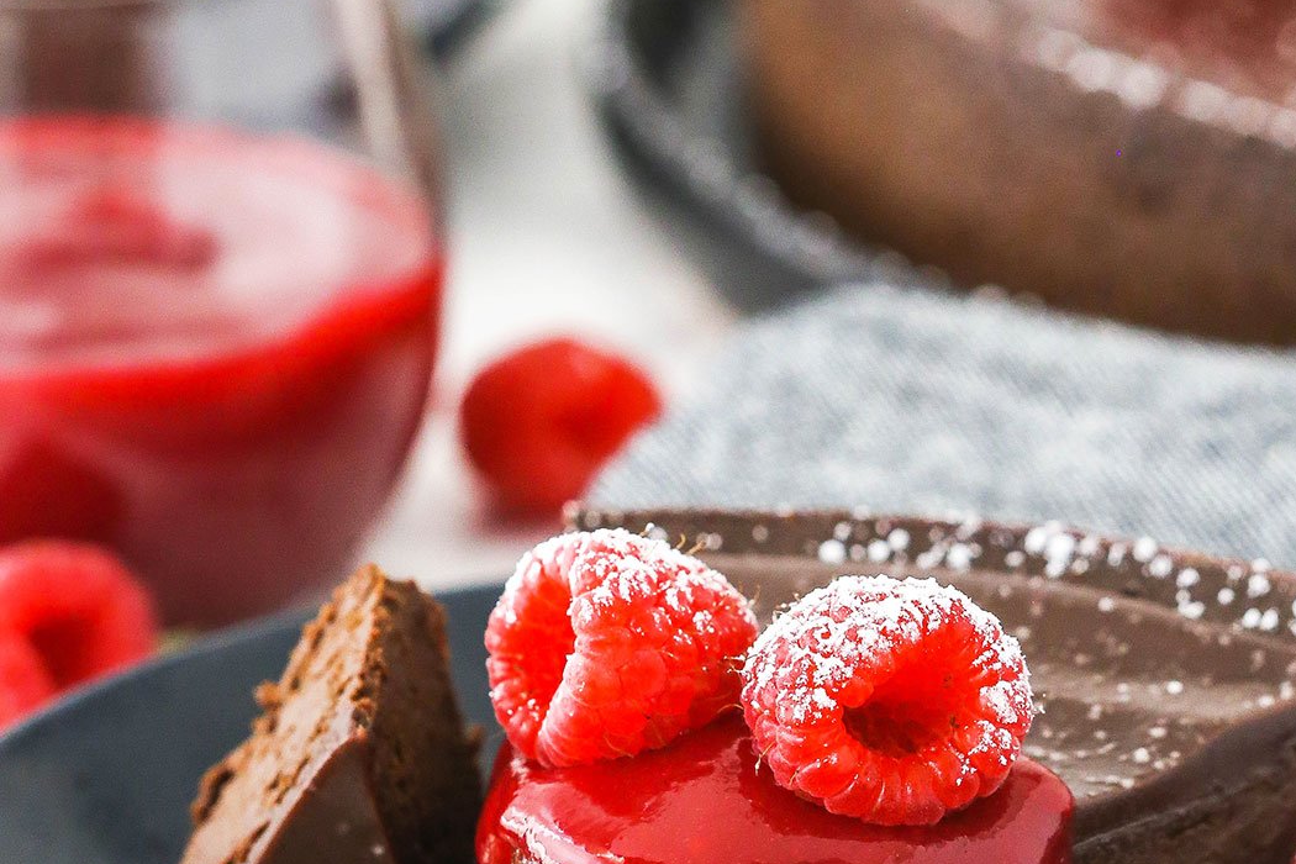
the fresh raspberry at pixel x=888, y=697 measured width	2 centimetres
